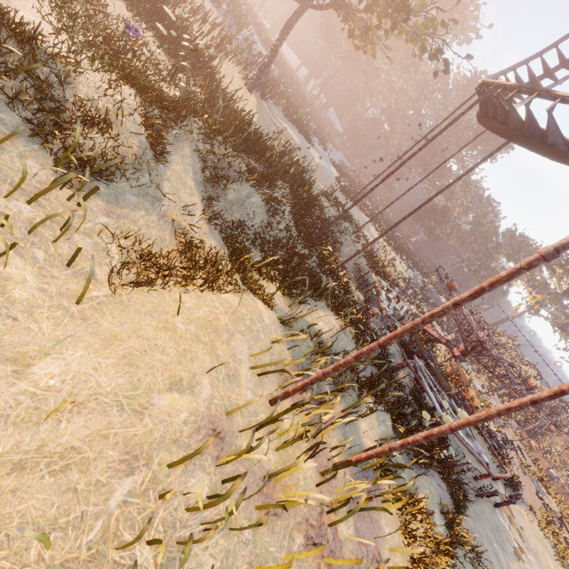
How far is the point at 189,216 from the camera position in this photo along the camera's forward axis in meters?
8.17

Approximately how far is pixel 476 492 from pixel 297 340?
1133 cm

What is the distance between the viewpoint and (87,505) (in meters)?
3.04

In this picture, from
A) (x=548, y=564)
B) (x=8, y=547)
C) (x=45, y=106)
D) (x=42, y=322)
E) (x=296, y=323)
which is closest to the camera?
(x=8, y=547)

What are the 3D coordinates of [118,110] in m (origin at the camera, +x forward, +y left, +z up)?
(6.90, 4.02, 4.22)

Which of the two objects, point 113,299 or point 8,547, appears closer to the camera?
point 8,547

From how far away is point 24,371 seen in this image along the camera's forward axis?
11.7ft

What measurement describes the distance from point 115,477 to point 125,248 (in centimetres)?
432

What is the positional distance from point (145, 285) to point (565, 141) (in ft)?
41.1

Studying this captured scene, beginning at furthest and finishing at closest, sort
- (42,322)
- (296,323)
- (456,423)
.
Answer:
1. (296,323)
2. (456,423)
3. (42,322)

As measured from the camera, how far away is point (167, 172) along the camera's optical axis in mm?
8219

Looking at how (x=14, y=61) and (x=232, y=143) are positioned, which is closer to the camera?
(x=14, y=61)

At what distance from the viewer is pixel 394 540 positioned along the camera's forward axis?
23.2ft

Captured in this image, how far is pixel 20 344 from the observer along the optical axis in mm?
3766

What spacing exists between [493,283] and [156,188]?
7752 millimetres

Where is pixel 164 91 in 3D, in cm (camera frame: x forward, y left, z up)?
(932, 392, 633)

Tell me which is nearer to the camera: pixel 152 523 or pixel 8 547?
pixel 8 547

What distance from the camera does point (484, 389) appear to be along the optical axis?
30.1 m

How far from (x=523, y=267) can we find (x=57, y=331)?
670 centimetres

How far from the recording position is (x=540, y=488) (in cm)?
2183

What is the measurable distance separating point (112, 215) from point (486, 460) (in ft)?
57.2

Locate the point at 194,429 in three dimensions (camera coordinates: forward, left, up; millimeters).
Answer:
(4211, 1336, -2152)

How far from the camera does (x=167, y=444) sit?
3.85m
